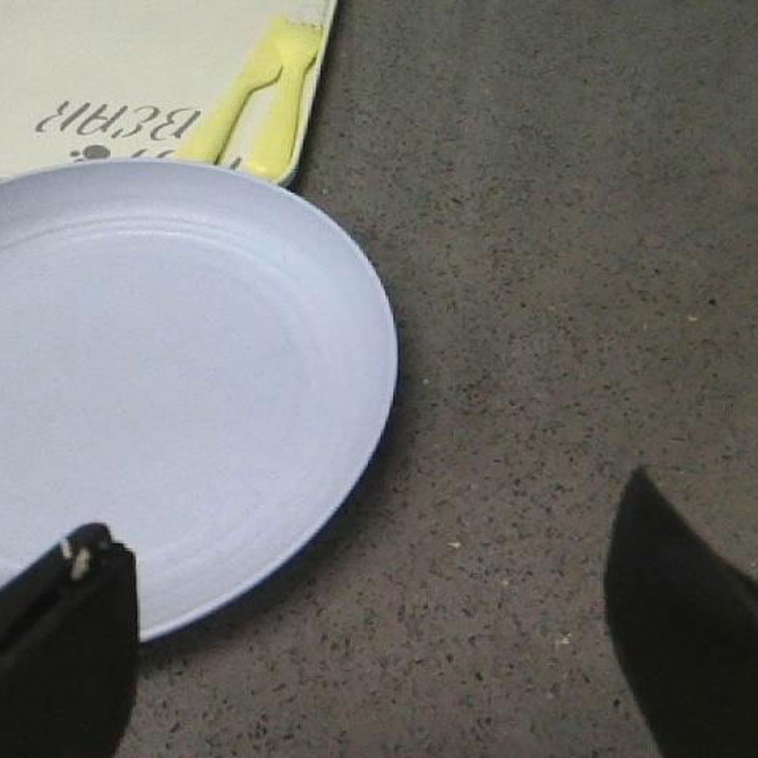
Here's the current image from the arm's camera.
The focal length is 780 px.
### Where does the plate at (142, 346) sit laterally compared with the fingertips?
91 millimetres left.

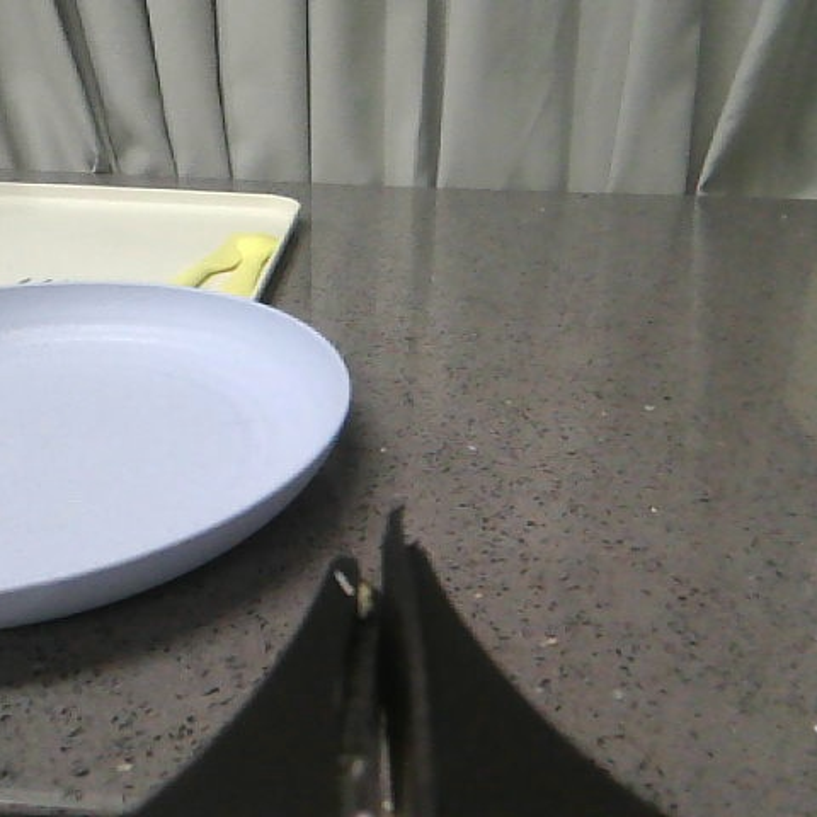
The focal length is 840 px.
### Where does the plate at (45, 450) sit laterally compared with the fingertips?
121 millimetres left.

